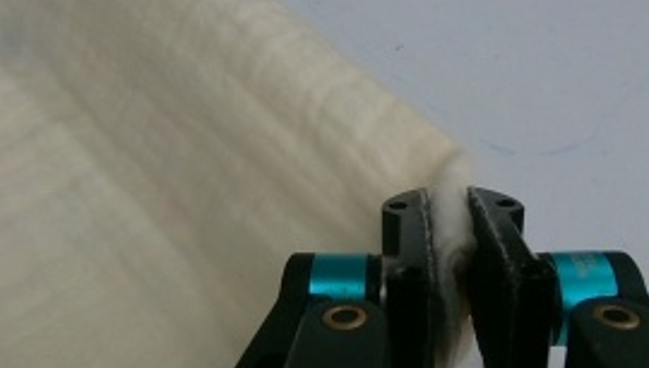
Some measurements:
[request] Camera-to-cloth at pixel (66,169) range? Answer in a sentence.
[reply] The z-distance from the camera to the cloth at pixel (66,169) is 14.8 cm.
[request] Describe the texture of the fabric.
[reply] Soft, with creases and folds
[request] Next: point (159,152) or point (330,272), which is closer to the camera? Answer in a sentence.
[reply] In the depth comparison of point (159,152) and point (330,272), the closer one is point (330,272).
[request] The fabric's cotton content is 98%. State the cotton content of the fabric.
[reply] The fabric's cotton content is 98%.
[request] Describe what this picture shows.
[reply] A black gripper with teal bands is pinching the edge of a cream-coloured cloth above a pale surface.
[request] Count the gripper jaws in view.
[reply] Two
